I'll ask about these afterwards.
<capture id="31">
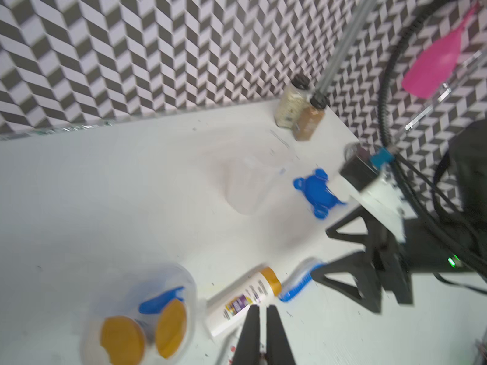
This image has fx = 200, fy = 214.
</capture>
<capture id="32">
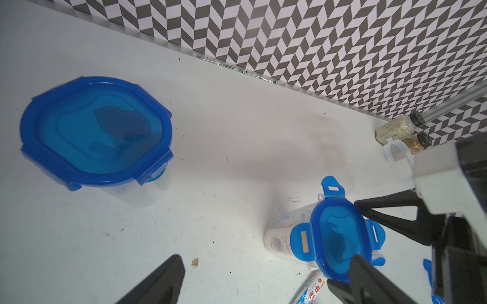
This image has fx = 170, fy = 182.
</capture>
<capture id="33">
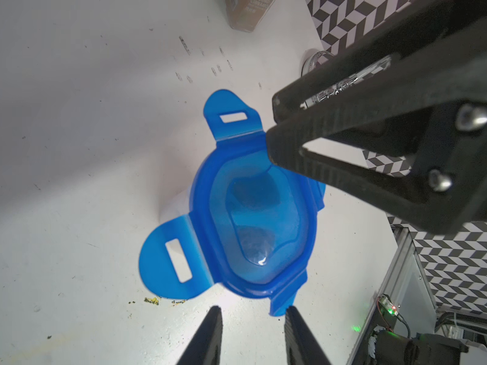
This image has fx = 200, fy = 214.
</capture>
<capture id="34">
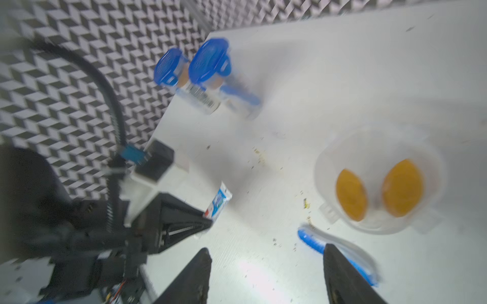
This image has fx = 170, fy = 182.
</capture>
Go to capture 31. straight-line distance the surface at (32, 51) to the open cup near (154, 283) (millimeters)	354
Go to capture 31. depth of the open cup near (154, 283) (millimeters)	286
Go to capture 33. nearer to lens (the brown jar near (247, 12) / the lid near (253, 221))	lid
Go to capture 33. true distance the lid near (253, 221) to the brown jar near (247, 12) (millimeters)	296
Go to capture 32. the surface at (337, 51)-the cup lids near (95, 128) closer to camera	cup lids near (95, 128)
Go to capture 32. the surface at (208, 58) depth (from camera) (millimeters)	404
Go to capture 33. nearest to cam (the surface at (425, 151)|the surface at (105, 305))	surface at (425, 151)
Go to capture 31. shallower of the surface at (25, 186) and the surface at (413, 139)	surface at (25, 186)
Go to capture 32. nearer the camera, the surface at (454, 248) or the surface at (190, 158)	surface at (454, 248)
